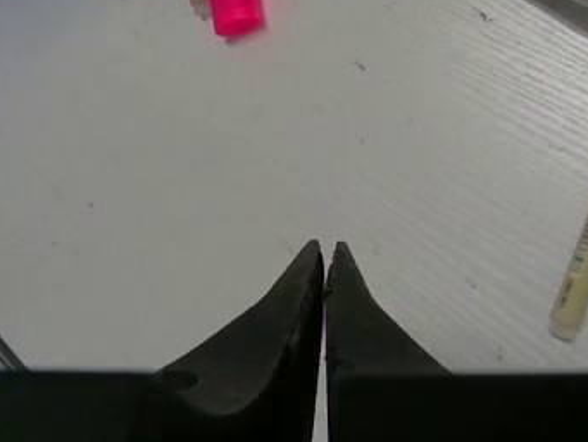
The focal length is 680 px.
| more distant: the surface at column 266, row 126 or the surface at column 530, row 297 | The surface at column 266, row 126 |
| the surface at column 530, row 109 distance from viewpoint | 27.7 cm |
| depth of the surface at column 359, row 109 | 31.6 cm |
| distance camera to the surface at column 14, row 121 | 43.3 cm |
